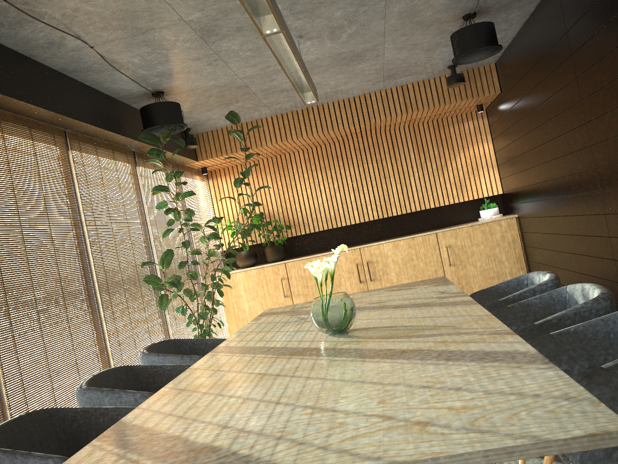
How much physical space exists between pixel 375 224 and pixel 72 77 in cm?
560

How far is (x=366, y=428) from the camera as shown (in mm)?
1693

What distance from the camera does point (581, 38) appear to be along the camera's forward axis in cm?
479

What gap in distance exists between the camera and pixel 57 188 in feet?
16.1

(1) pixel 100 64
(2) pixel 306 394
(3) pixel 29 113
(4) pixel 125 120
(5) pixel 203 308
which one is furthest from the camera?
(5) pixel 203 308

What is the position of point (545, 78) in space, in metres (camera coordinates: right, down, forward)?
(2.60, -1.69, 5.90)

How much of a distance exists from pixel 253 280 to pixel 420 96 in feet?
12.8

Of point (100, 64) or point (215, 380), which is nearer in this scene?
point (215, 380)

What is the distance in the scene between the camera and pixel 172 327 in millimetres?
6753

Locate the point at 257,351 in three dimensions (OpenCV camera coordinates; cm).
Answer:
(-32, 74, 331)

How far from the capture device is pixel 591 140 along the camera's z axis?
5017 mm

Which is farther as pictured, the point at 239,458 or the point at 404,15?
the point at 404,15

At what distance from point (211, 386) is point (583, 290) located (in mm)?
2284

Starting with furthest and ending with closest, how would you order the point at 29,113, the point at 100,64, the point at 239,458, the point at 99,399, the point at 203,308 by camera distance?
the point at 203,308 → the point at 100,64 → the point at 29,113 → the point at 99,399 → the point at 239,458

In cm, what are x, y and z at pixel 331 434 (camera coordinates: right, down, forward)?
(7, 64, 170)

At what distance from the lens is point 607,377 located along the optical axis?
2022mm

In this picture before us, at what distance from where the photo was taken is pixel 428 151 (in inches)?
361

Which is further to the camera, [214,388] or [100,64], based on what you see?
[100,64]

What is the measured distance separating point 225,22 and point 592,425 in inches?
164

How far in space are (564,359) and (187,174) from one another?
22.4 feet

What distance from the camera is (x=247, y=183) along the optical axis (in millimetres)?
6787

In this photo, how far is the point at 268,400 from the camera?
7.30ft

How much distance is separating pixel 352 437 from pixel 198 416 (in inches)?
32.0
